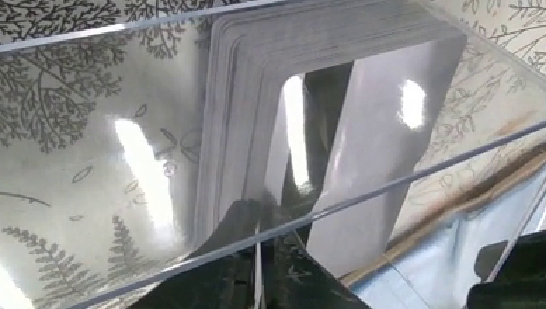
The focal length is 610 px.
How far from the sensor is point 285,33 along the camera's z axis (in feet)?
0.46

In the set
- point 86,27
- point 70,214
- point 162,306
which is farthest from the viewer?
point 70,214

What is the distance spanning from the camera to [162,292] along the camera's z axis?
90 millimetres

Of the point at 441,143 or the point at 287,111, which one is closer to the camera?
the point at 287,111

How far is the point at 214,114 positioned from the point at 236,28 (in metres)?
0.02

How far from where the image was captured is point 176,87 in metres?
0.14

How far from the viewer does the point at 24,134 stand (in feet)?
0.43

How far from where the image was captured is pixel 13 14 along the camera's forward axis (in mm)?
113

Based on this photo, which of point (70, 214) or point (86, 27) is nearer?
point (86, 27)

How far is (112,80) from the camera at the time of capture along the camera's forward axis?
13.4 centimetres

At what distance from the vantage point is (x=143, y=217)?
170 mm

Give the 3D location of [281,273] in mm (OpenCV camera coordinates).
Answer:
(1, 19, 98)

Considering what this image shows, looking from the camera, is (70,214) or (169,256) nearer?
(70,214)

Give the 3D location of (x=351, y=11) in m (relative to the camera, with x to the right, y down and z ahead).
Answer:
(0.020, -0.036, 0.150)

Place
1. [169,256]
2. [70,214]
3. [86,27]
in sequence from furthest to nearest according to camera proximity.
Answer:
1. [169,256]
2. [70,214]
3. [86,27]

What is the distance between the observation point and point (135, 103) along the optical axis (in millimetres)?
142

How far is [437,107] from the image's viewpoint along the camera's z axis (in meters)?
0.16

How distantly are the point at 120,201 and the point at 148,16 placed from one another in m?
0.06

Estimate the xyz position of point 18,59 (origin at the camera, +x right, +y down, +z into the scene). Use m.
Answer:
(-0.051, -0.019, 0.119)

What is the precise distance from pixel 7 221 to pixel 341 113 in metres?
0.08

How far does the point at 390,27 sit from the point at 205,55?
4.6 centimetres

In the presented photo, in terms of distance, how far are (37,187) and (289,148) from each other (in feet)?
0.20

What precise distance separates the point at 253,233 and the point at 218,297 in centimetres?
3.2
